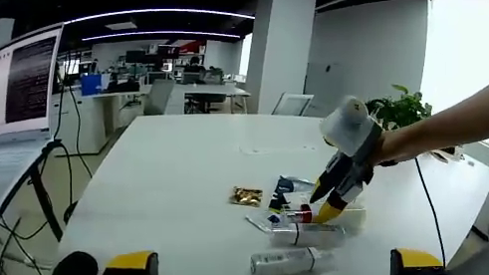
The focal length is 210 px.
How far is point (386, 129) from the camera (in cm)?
102.1
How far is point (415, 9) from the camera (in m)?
1.85
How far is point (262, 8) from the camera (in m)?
2.71
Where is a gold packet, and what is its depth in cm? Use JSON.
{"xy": [249, 197], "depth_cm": 43.5}
